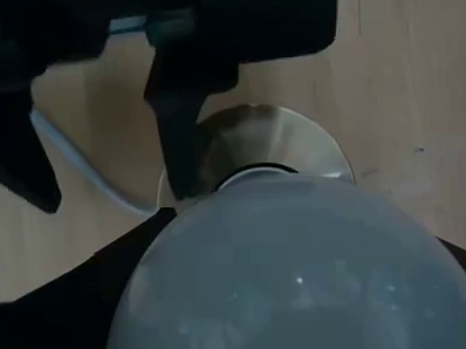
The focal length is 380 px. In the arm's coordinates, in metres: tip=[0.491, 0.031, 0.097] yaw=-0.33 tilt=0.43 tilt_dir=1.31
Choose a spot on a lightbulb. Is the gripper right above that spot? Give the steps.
Lightbulb: at (296, 268)
Spot straight below the gripper: (271, 225)
Gap right in the picture ≈ 0.001 m
Gap up in the picture ≈ -0.002 m
Picture right, in the arm's axes = (cos(yaw), sin(yaw)) = (cos(-0.33), sin(-0.33)) = (0.946, -0.324)
Picture up, in the arm's axes = (-sin(yaw), cos(yaw)) = (0.324, 0.946)
Move = gap right · picture right + gap up · picture up = 0.001 · (0.946, -0.324) + (-0.002) · (0.324, 0.946) = (0.000, -0.002) m
New position = tip + move = (0.491, 0.031) + (0.000, -0.002) = (0.491, 0.029) m
Length of the move = √(0.000² + (-0.002)²) = 0.002 m
Lined up (within 0.02 m)? 0.002 < 0.02, so yes
